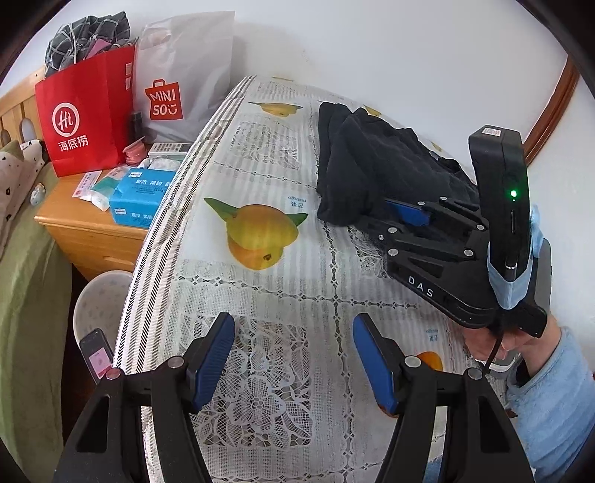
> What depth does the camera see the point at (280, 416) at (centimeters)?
Around 9.7 cm.
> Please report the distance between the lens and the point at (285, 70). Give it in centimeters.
It's about 41.1 cm away.
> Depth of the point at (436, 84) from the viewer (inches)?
Roughly 15.5 in.
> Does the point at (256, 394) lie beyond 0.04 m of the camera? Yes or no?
yes
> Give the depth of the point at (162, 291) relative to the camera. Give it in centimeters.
It's 11.6 cm away.
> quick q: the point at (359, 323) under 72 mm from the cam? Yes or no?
no
